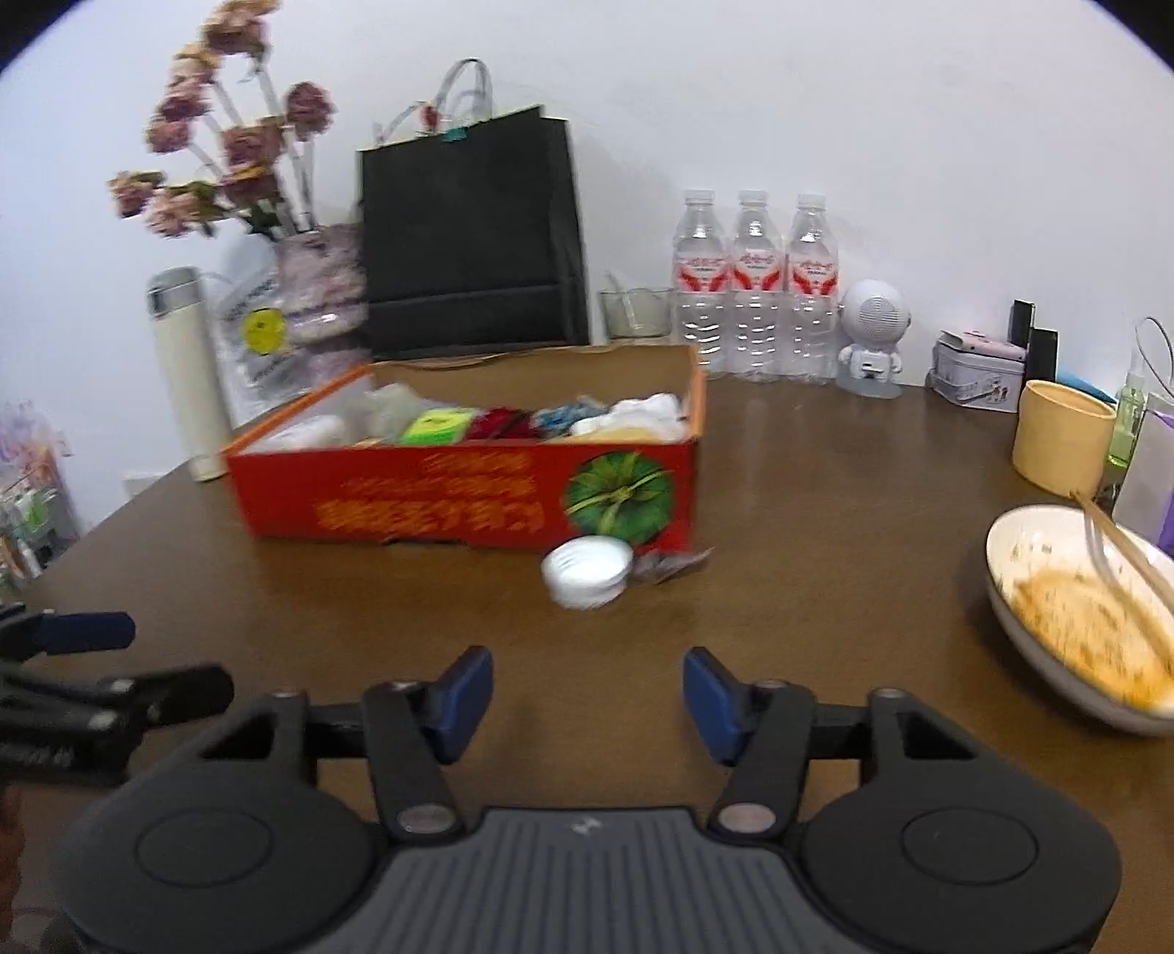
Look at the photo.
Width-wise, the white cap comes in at 0.05 metres.
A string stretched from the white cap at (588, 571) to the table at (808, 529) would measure 0.15 metres.
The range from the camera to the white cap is 0.27 metres.
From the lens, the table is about 0.32 metres away.
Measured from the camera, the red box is 0.31 metres away.
